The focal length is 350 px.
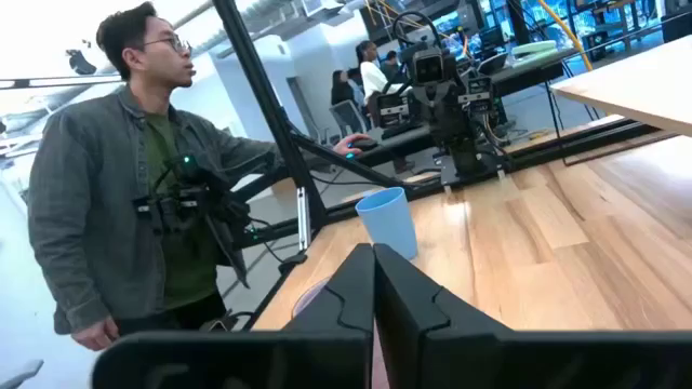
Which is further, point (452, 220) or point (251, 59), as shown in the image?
point (251, 59)

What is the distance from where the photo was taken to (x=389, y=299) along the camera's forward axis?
0.267 feet

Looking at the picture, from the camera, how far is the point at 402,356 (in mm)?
73

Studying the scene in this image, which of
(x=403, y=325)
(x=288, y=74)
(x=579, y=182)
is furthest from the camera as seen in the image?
(x=288, y=74)

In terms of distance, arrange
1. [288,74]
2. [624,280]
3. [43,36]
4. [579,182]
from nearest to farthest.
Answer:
[624,280], [579,182], [43,36], [288,74]

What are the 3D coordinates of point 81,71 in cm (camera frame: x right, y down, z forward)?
(-287.7, -137.1, 380.7)

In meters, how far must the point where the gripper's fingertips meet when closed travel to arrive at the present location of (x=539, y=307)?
0.319

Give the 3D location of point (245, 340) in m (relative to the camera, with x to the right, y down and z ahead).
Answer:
(-0.010, 0.014, 0.035)

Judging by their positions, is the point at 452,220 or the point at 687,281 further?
the point at 452,220

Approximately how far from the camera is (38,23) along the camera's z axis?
359.5cm

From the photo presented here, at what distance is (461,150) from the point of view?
2.369ft

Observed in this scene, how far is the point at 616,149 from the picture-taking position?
0.614 m

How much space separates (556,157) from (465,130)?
182 mm

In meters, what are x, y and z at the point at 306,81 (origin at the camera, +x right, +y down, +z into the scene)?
(-0.505, -1.561, 4.746)

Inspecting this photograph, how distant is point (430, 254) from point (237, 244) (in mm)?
594

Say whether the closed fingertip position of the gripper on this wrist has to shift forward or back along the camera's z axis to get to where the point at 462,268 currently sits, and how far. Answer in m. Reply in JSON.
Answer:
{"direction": "forward", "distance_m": 0.357}

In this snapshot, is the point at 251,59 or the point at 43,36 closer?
the point at 251,59

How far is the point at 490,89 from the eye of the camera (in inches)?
21.80

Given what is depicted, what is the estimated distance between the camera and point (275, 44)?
4663mm

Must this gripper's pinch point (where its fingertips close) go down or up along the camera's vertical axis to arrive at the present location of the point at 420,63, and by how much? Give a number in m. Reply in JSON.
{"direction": "up", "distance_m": 0.234}

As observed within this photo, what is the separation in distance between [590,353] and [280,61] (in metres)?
5.085

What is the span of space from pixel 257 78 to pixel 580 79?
0.610 metres

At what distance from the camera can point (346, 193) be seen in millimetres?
954

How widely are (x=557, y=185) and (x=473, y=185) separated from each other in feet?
0.561

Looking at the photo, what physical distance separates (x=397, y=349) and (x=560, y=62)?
1171 millimetres

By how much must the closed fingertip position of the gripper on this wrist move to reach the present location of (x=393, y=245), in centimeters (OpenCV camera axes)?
(6.4, 5.6, 42.0)

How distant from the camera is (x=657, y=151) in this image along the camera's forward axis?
1.801ft
